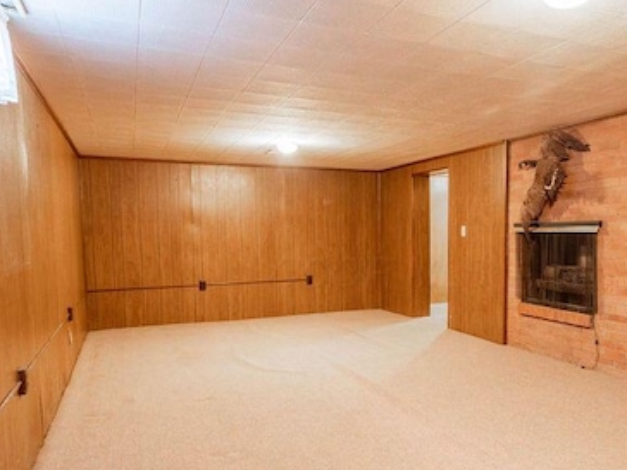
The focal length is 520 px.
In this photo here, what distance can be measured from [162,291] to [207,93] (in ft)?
13.1

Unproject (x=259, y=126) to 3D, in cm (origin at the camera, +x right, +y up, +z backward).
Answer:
(-47, 97, -495)

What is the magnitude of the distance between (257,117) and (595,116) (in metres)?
2.84

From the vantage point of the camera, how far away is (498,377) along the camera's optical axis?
13.6 feet

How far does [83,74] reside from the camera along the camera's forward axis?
3.47 m

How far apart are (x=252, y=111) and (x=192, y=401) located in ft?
7.47

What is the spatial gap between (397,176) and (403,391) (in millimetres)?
4325

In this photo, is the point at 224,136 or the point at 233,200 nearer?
the point at 224,136

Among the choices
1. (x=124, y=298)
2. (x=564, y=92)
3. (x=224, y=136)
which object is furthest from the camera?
(x=124, y=298)

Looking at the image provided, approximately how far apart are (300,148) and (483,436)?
4.00 meters

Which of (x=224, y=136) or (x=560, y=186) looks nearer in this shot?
(x=560, y=186)

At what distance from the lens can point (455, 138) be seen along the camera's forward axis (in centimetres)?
533

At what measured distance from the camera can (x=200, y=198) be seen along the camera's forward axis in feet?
24.3

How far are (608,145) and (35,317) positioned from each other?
14.4 feet

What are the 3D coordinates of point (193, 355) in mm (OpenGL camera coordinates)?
(-1173, -1219, -5373)

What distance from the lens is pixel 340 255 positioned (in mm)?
8009

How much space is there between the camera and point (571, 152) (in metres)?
4.55

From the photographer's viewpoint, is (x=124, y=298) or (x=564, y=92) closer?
(x=564, y=92)

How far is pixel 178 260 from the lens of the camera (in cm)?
730

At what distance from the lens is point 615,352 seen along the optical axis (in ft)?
13.4

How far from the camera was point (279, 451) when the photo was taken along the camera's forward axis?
9.61 feet

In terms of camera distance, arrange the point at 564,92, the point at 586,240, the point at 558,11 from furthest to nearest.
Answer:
the point at 586,240 > the point at 564,92 > the point at 558,11

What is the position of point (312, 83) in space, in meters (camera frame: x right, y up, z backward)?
(0.01, 0.97, -3.50)
